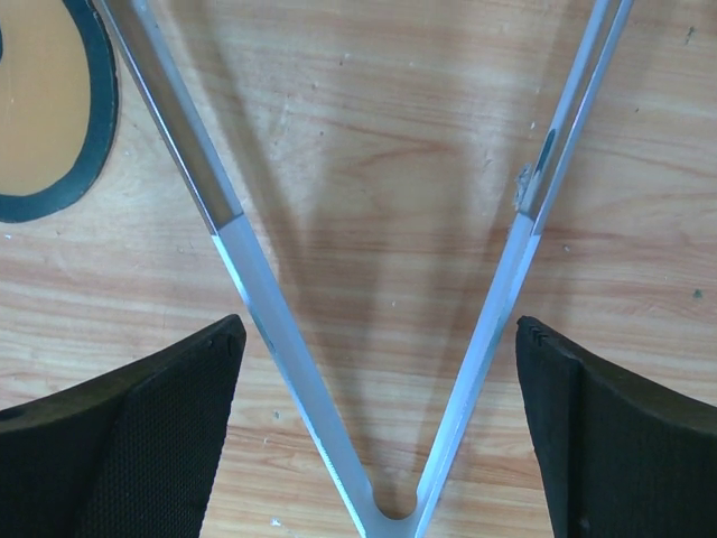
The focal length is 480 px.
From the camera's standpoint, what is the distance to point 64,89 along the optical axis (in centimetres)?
15.5

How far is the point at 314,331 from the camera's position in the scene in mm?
176

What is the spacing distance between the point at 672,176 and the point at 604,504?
4.16 inches

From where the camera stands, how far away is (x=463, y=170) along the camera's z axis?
0.148m

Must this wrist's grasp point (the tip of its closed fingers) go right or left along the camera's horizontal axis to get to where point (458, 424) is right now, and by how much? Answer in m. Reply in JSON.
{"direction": "right", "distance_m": 0.030}

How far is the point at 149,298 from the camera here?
0.180 meters

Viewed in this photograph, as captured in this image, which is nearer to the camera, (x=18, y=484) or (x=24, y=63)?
(x=18, y=484)

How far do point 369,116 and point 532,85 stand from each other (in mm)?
49

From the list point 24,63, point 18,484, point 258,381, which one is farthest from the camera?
point 258,381

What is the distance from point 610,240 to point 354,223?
83mm

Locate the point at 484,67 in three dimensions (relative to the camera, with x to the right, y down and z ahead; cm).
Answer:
(3.7, -5.8, 13.6)

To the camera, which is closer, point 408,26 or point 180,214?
point 408,26

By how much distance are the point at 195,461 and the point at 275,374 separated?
0.228 ft

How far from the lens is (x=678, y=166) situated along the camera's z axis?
139 mm

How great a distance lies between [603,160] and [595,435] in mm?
90

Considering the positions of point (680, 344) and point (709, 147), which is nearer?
point (709, 147)

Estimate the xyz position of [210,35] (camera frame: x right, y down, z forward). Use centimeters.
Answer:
(-4.3, -6.8, 14.4)

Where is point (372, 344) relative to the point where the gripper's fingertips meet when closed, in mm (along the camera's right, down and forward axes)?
(-2, 9, 26)

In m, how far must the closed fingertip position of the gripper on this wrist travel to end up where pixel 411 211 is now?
0.039

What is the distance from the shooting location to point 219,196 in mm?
155

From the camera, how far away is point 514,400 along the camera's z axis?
17.6 cm

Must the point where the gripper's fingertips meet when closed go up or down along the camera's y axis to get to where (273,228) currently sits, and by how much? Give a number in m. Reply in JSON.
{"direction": "up", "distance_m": 0.032}

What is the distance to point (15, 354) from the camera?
19.7 cm

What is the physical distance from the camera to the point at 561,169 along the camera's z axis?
0.471 feet

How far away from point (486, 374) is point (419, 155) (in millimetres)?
83

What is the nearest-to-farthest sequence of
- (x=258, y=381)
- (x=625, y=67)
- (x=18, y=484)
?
(x=18, y=484)
(x=625, y=67)
(x=258, y=381)

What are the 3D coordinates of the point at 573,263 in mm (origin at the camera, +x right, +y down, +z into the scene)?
(71, -2, 154)
